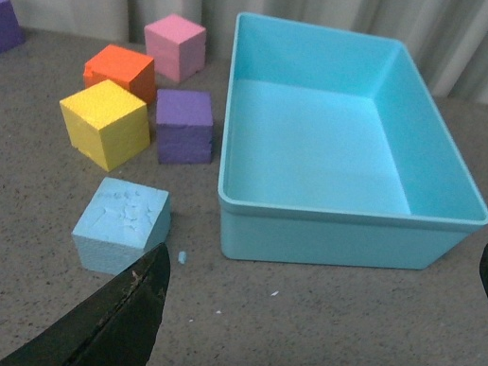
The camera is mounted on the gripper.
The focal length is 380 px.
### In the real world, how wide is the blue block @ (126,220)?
Somewhere near 2.9 inches.

